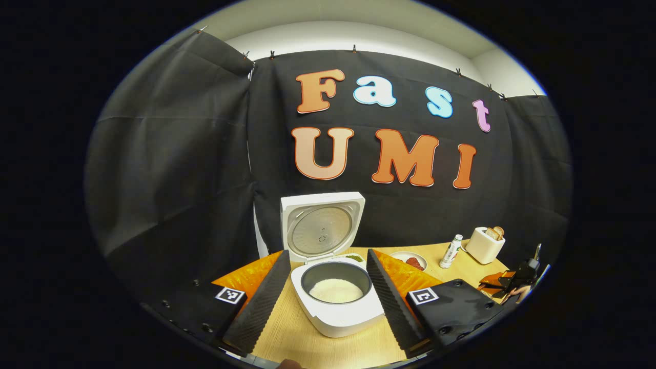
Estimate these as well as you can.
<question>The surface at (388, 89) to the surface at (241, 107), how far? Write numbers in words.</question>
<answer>eighty-five centimetres</answer>
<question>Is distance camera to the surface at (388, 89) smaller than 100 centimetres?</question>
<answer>yes</answer>
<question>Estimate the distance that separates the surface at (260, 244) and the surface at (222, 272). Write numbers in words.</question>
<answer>forty-two centimetres</answer>
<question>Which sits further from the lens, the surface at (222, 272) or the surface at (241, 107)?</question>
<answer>the surface at (241, 107)</answer>
